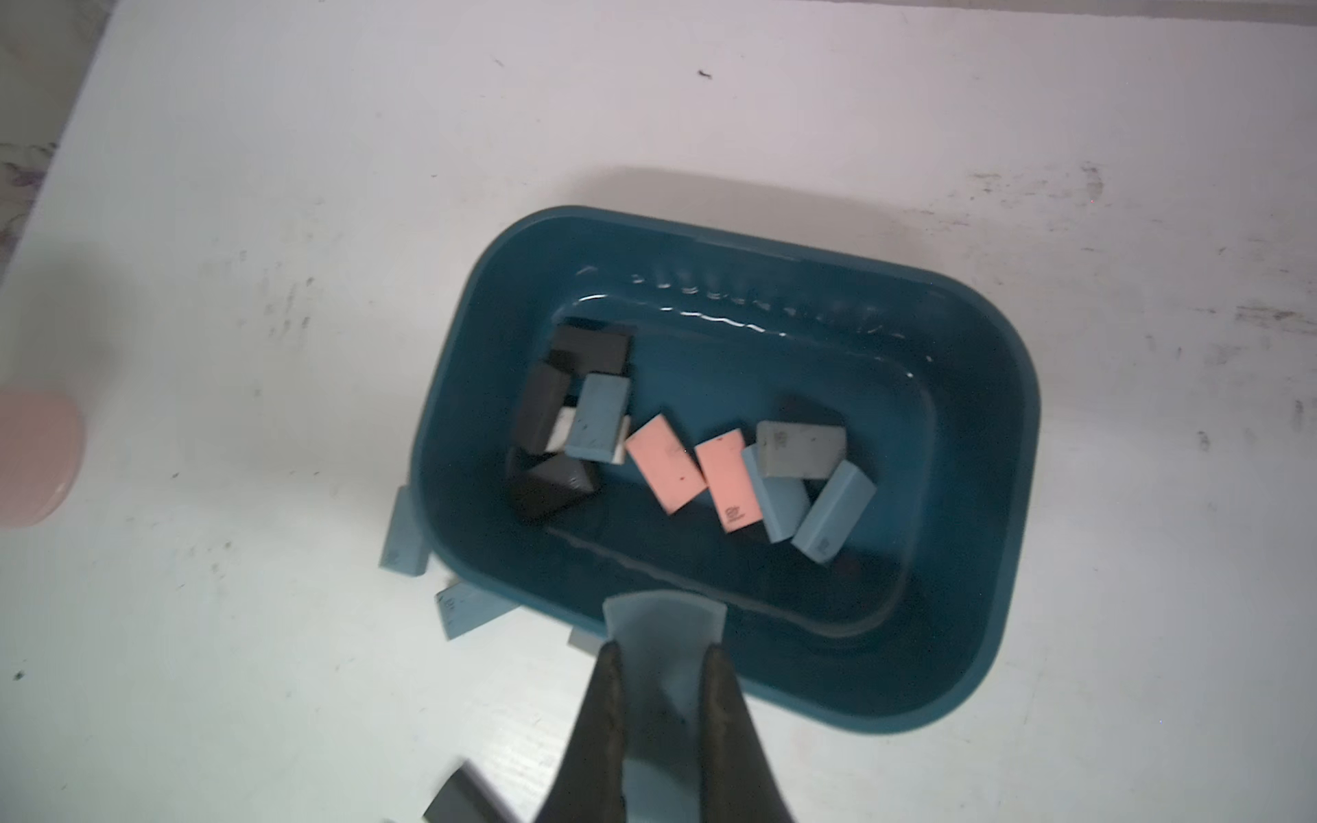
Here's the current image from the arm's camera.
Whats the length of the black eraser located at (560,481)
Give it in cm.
5.1
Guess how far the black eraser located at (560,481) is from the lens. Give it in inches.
9.6
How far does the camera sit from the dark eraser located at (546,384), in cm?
24.9
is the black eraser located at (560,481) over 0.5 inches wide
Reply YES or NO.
YES
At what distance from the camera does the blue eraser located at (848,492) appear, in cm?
21.5
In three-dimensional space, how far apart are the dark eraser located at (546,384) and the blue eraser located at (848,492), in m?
0.160
